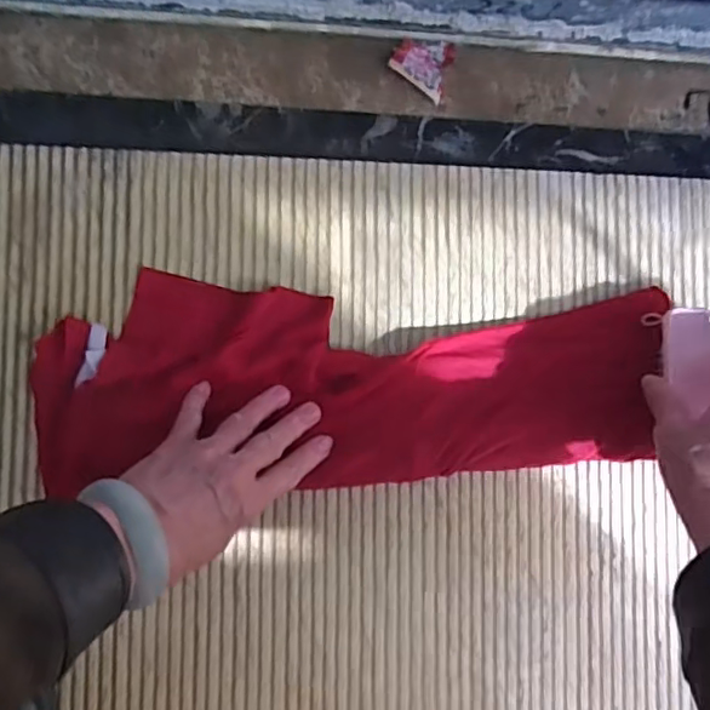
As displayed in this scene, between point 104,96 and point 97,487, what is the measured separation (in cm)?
29.3

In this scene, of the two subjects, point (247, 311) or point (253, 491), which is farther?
point (247, 311)

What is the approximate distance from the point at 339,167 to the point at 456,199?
0.289ft

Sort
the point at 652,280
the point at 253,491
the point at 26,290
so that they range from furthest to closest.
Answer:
the point at 652,280, the point at 26,290, the point at 253,491

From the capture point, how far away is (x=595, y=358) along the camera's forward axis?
49.0 cm

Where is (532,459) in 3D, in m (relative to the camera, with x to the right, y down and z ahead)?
(0.123, 0.073, 0.477)

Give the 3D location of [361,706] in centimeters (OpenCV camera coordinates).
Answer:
(0.4, 23.5, 45.8)

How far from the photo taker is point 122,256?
18.22 inches

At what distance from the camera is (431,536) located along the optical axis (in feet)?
1.559

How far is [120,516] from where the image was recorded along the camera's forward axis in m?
0.337

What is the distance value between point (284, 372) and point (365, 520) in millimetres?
115

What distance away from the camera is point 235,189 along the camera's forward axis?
18.86 inches

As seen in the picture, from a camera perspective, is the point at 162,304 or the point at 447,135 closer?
the point at 162,304

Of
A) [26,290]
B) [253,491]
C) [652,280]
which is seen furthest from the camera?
[652,280]

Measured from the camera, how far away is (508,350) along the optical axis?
0.482m

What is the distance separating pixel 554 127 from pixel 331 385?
0.909 feet

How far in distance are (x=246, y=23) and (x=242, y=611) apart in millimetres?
423

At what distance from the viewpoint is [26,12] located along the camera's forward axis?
1.601 feet

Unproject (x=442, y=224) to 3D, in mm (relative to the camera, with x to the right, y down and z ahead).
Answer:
(64, -95, 500)

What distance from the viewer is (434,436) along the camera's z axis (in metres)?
0.460

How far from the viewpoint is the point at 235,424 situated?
16.30 inches

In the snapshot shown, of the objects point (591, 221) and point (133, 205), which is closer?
point (133, 205)

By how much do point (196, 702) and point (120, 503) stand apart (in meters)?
0.183
